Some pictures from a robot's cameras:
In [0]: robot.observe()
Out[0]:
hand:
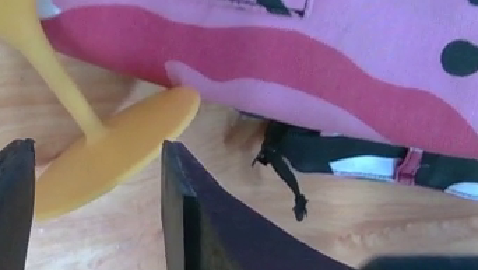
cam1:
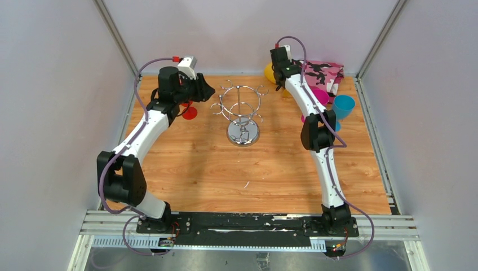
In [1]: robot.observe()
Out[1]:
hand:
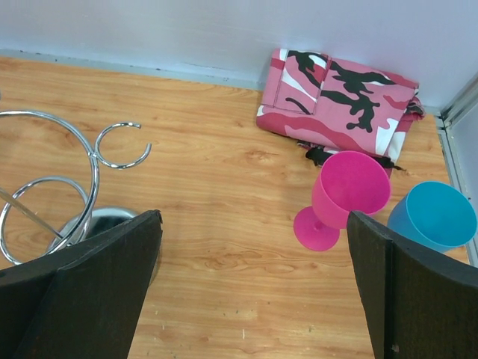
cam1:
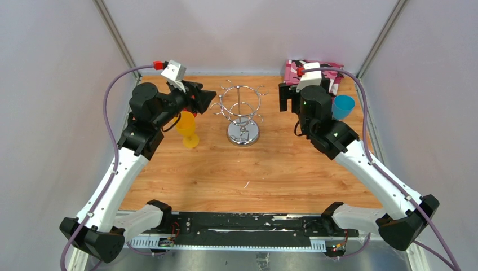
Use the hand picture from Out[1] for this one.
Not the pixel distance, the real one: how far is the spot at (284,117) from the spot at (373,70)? The distance is about 193mm.
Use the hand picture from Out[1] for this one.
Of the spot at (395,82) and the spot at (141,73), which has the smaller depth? I'd say the spot at (395,82).
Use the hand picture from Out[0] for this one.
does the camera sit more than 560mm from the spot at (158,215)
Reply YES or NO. NO
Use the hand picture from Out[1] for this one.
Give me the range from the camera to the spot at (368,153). It's about 505mm away.
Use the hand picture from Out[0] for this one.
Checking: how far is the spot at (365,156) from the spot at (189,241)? The distance is about 209mm.
